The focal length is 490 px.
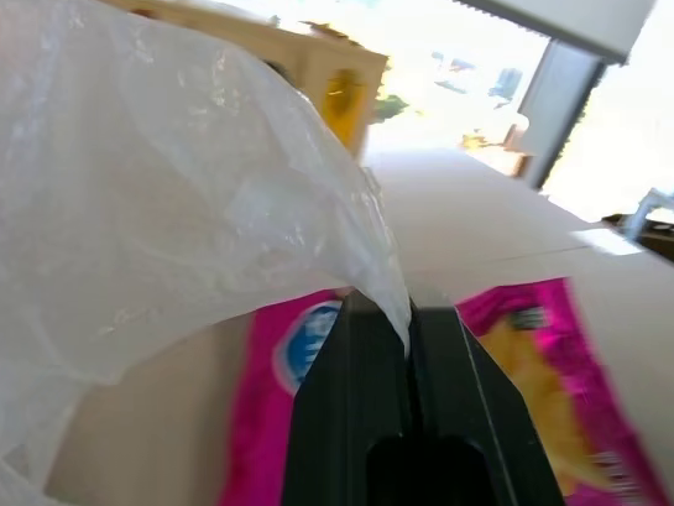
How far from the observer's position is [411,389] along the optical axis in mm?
68

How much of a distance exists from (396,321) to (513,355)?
227 mm

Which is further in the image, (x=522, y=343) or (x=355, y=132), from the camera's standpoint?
(x=355, y=132)

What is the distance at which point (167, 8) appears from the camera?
34.8 cm

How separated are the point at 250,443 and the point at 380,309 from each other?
129 mm

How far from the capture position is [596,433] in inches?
9.55

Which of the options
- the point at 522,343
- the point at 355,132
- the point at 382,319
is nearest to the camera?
the point at 382,319

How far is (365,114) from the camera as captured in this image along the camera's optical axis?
1.621 feet

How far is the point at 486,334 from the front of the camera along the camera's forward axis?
0.938 feet

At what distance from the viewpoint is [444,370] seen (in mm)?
66

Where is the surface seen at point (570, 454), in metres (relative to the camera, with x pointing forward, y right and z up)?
(0.232, 0.113, -0.098)

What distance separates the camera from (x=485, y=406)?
0.205 feet

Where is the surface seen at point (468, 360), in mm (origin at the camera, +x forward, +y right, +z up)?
(68, 18, -15)

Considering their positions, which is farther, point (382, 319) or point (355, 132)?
point (355, 132)

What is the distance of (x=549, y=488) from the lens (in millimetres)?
56

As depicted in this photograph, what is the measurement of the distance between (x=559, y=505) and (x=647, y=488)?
221 millimetres

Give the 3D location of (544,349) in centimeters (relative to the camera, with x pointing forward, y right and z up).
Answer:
(27.9, 12.0, -5.6)

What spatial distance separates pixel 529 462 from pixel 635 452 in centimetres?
22.9

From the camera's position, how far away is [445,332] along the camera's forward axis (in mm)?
72

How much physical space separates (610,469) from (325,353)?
224 mm

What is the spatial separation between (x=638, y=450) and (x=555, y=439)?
0.042 m

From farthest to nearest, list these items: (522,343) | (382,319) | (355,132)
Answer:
(355,132) → (522,343) → (382,319)
